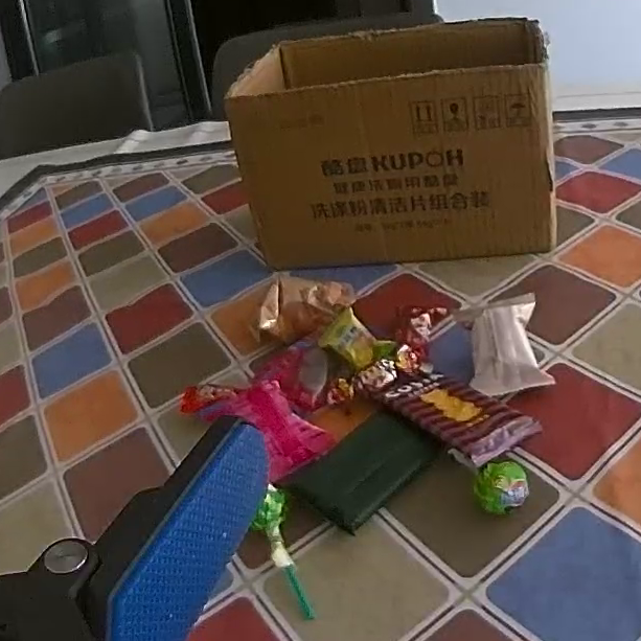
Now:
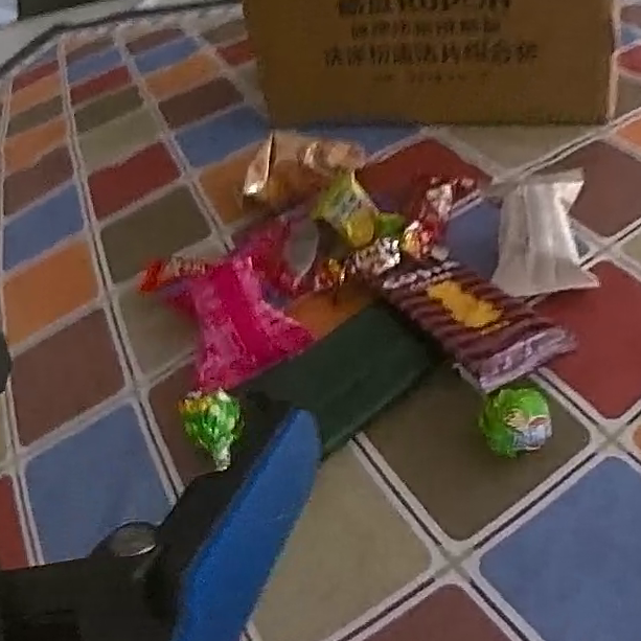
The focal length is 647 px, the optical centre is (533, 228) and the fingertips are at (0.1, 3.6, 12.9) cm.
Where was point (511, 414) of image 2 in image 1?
[498, 480]
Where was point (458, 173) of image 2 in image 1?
[433, 302]
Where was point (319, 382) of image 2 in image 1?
[343, 473]
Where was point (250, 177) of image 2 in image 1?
[263, 315]
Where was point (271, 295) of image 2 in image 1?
[295, 410]
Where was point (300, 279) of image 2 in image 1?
[316, 396]
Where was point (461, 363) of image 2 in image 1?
[455, 448]
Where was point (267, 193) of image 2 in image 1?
[279, 329]
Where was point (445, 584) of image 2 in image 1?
[462, 610]
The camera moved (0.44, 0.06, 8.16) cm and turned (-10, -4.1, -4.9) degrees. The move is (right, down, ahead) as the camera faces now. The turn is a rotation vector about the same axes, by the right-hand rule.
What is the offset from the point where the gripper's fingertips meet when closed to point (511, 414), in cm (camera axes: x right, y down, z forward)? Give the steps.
Same point in image 1: (498, 480)
Lens distortion: too large to triangulate
Estimated depth: about 21.4 cm
Right of the camera: about -0.7 cm
Down from the camera: about 6.3 cm
From the fingertips = (right, down, depth) - fingertips = (-0.7, 6.3, 21.4) - (0.1, 3.6, 12.9) = (-0.8, 2.7, 8.5) cm
Between the fingers? no
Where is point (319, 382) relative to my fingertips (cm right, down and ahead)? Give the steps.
Same point in image 1: (343, 473)
Lens distortion: too large to triangulate
Estimated depth: about 23.9 cm
Right of the camera: about -8.4 cm
Down from the camera: about 6.1 cm
From the fingertips = (right, down, depth) - fingertips = (-8.4, 6.1, 23.9) - (0.1, 3.6, 12.9) = (-8.5, 2.5, 11.0) cm
Between the fingers? no
